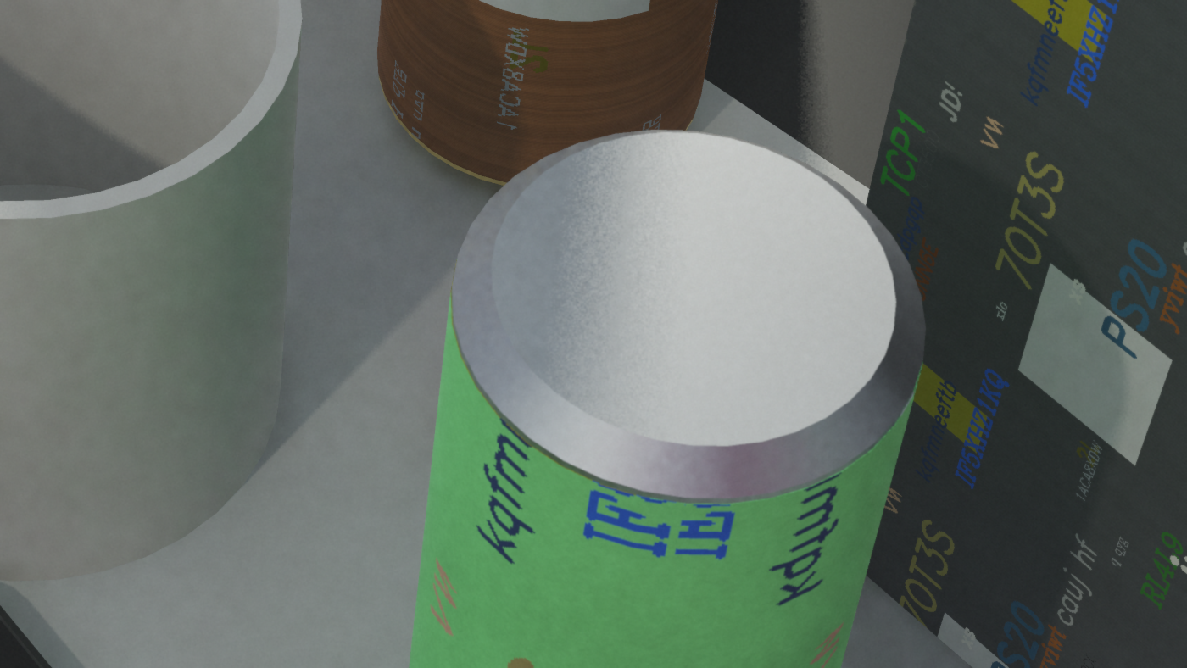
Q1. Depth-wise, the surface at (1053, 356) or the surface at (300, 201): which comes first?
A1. The surface at (1053, 356).

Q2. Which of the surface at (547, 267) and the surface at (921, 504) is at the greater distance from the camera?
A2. The surface at (921, 504).

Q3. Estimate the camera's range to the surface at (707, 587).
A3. 16.2 inches.

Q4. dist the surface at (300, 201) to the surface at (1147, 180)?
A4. 6.8 inches.

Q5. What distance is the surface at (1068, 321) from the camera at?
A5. 19.2 inches.

